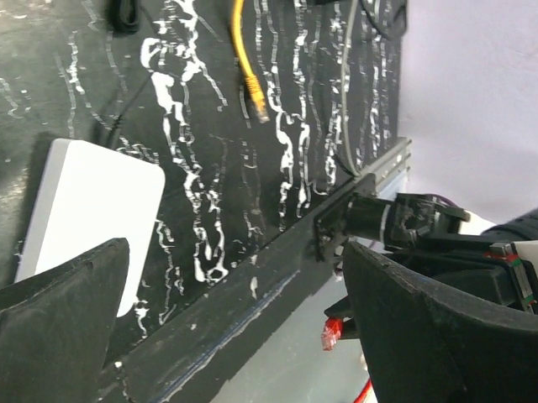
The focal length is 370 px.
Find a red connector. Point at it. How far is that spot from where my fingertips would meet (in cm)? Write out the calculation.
Where the fingertips would meet: at (233, 248), depth ~ 14.9 cm
Red connector: at (331, 333), depth ~ 26.3 cm
Ahead = object depth - fingertip depth = 26.3 - 14.9 = 11.4 cm
Right of the fingertips ~ 6.9 cm
Down from the fingertips ~ 7.6 cm
Straight-line distance = sqrt(ahead**2 + right**2 + down**2) = sqrt(11.4**2 + 6.9**2 + 7.6**2) = 15.3 cm
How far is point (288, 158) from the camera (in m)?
0.407
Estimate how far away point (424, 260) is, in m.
0.257
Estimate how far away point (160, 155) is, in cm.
27.1
